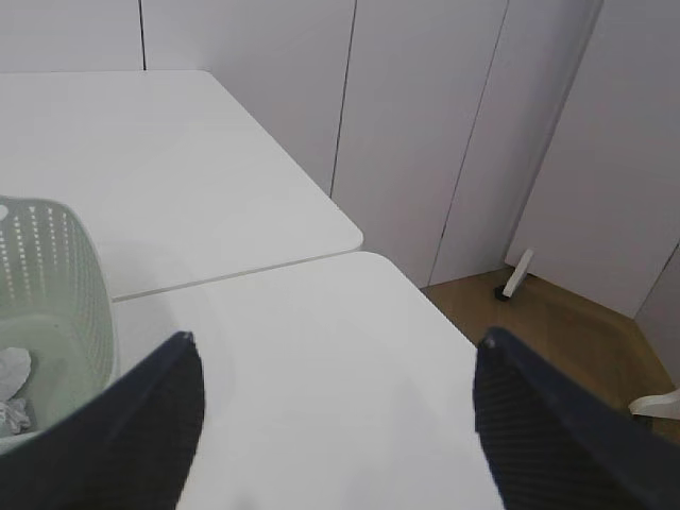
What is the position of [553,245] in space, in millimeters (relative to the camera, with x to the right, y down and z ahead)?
(634, 35, 1579)

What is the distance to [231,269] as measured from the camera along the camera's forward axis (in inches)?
18.66

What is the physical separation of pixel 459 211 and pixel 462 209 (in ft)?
0.038

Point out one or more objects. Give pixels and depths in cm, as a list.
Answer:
- floor (574, 319): 158.2 cm

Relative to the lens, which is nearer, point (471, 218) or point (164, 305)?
point (164, 305)

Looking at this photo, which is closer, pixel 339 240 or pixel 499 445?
pixel 499 445

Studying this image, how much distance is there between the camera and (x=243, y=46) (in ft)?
3.213

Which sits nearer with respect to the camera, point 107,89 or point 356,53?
point 107,89

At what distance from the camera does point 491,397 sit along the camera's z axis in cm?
10.9

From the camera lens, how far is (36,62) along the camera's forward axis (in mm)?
837

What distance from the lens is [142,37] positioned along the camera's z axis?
89.3 cm

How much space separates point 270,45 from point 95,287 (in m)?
0.779

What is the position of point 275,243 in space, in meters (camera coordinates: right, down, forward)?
(-0.066, 0.009, 0.517)

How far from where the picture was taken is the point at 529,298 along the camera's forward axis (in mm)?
1646

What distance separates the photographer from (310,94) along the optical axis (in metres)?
1.101

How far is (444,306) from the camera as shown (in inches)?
62.76

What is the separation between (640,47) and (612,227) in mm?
467

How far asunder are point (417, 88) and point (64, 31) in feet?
2.382
